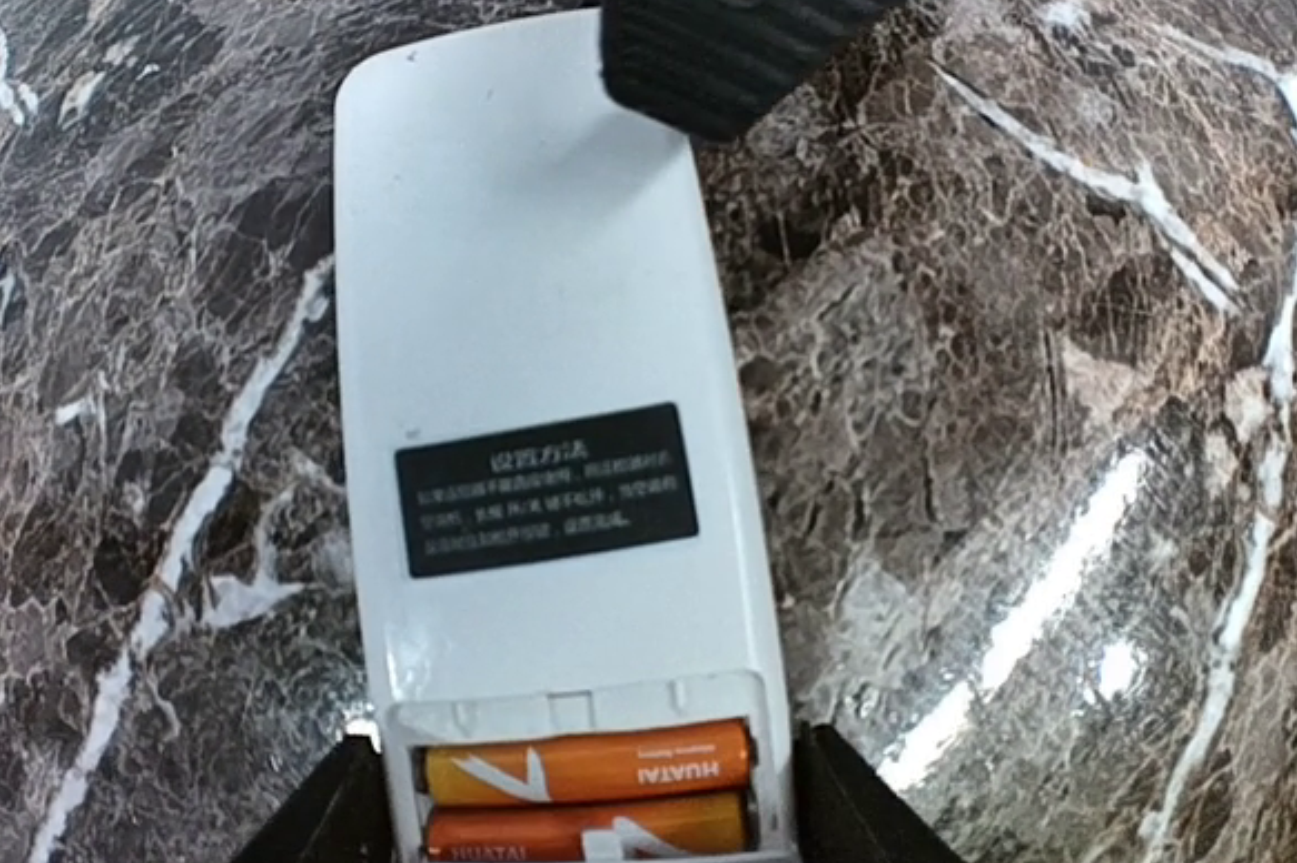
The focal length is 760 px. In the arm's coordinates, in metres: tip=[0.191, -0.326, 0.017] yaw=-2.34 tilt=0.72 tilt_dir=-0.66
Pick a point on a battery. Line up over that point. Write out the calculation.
Battery: pixel (590, 768)
Where the gripper would land: (593, 769)
Offset right in the picture ~ 0.001 m
Offset up in the picture ~ 0.002 m
Picture right, in the arm's axes = (cos(yaw), sin(yaw)) = (cos(-2.34), sin(-2.34)) = (-0.696, -0.718)
Picture up, in the arm's axes = (-sin(yaw), cos(yaw)) = (0.718, -0.696)
Move = offset right * picture right + offset up * picture up = 0.001 * (-0.696, -0.718) + 0.002 * (0.718, -0.696) = (0.001, -0.002) m
New position = tip + move = (0.191, -0.326) + (0.001, -0.002) = (0.192, -0.328) m
Distance to move = sqrt(0.001**2 + (-0.002)**2) = 0.002 m
Lined up before moving (within 0.02 m)? 0.002 < 0.02, so yes
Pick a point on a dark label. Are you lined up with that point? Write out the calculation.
Dark label: pixel (601, 483)
Where the gripper would land: (593, 769)
Offset right in the picture ~ 0.003 m
Offset up in the picture ~ 0.037 m
Picture right, in the arm's axes = (cos(yaw), sin(yaw)) = (cos(-2.34), sin(-2.34)) = (-0.696, -0.718)
Picture up, in the arm's axes = (-sin(yaw), cos(yaw)) = (0.718, -0.696)
Move = offset right * picture right + offset up * picture up = 0.003 * (-0.696, -0.718) + 0.037 * (0.718, -0.696) = (0.024, -0.028) m
New position = tip + move = (0.191, -0.326) + (0.024, -0.028) = (0.215, -0.354) m
Distance to move = sqrt(0.024**2 + (-0.028)**2) = 0.037 m
Lined up (within 0.02 m)? 0.037 >= 0.02, so no
